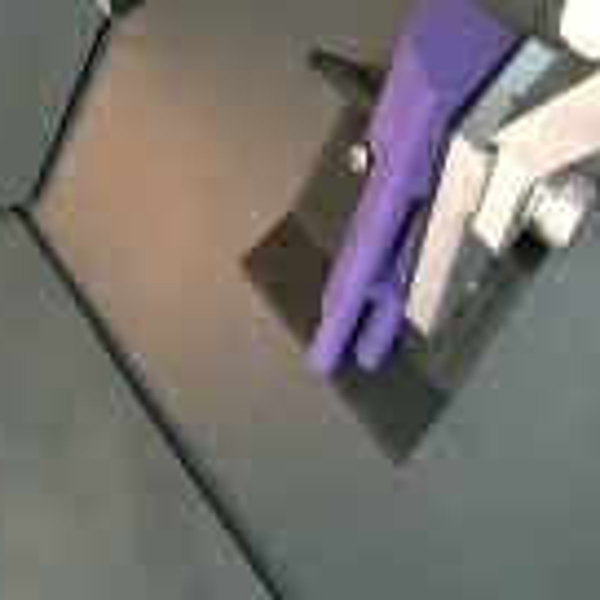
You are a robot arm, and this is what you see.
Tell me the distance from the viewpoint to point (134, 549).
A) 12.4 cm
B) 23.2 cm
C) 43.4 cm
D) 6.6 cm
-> C) 43.4 cm
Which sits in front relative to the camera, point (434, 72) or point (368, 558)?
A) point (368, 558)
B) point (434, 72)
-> B) point (434, 72)
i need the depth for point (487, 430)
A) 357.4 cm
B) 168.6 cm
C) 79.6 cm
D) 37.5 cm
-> D) 37.5 cm
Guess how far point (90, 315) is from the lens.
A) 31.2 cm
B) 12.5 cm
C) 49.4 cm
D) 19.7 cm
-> C) 49.4 cm
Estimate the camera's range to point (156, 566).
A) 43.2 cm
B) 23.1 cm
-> A) 43.2 cm
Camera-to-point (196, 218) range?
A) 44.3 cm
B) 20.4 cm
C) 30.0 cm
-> A) 44.3 cm
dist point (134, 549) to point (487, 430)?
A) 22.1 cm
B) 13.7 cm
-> A) 22.1 cm
